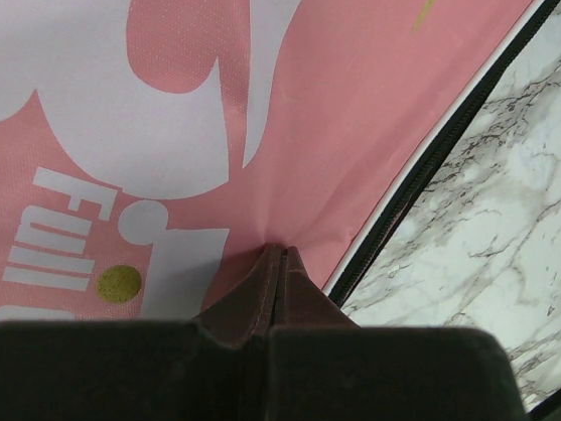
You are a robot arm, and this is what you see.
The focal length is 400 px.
**Question:** Assess if the surface at (x=550, y=323) is at a larger distance from the camera than the surface at (x=171, y=99). Return a boolean.
**Answer:** true

**Question:** Assess if the surface at (x=403, y=293) is at a larger distance from the camera than the surface at (x=420, y=84). Return a boolean.
**Answer:** true

**Question:** Assess if the surface at (x=520, y=41) is at a larger distance from the camera than the surface at (x=114, y=246). Return a boolean.
**Answer:** true

**Question:** How far away does the surface at (x=361, y=111) sit from the point where this was shot? (Unit: centimetres)
**Answer:** 14.3cm

**Question:** For the log: distance between the surface at (x=520, y=41) and the surface at (x=550, y=323)? (Unit: centimetres)
**Answer:** 20.7cm

